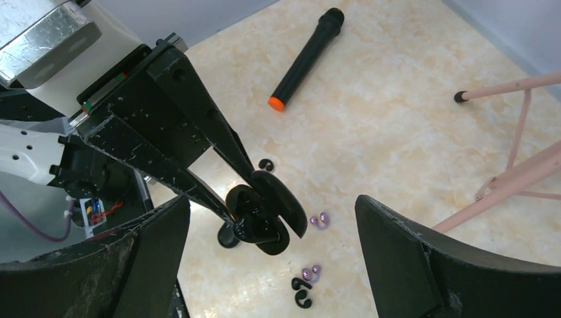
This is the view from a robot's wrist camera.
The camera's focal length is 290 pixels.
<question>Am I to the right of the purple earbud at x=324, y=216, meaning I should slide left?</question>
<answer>No</answer>
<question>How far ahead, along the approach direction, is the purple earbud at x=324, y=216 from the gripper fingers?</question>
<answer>14.8 centimeters ahead.</answer>
